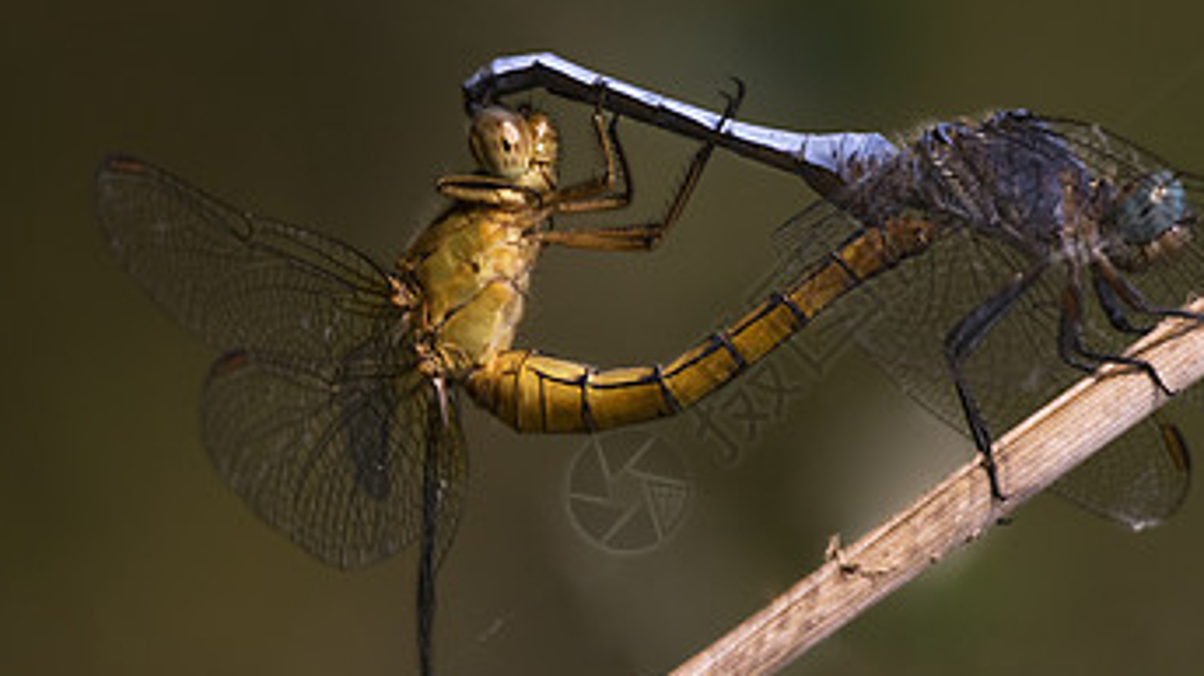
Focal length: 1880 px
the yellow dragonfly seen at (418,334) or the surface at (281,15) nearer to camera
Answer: the yellow dragonfly seen at (418,334)
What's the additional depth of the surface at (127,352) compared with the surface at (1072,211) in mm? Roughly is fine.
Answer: approximately 31 mm
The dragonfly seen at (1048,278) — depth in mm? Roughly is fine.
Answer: approximately 107 mm
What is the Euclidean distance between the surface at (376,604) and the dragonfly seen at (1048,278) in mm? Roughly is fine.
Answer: approximately 60 mm
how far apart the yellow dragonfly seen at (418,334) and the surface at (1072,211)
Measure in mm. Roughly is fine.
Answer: approximately 38 mm
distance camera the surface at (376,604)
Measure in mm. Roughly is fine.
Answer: approximately 140 mm
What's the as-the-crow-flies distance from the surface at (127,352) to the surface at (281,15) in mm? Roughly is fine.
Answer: approximately 27 mm
